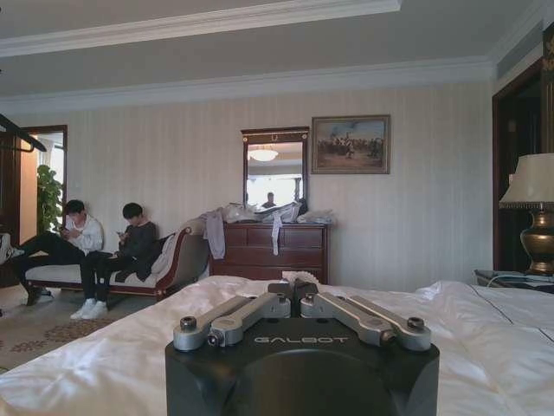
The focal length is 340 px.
[request] Guess how far pixel [494, 227] is from the lens.
[reply] 3.21 meters.
[request] Which is more close to camera, pixel [35, 171] or pixel [516, 79]?
[reply] It looks like pixel [516, 79] is nearer.
[request] Distance of pixel [81, 94] from the lens?
[reply] Its depth is about 4.29 meters.
[request] What is the distance between the camera and pixel [483, 108]?
[reply] I'd say 3.30 meters.
[request] Verify: pixel [440, 300] has smaller depth from the camera than pixel [127, 349].
[reply] no
[request] How far does pixel [35, 171] sit from pixel [483, 108]?
[reply] Close to 5.81 meters.
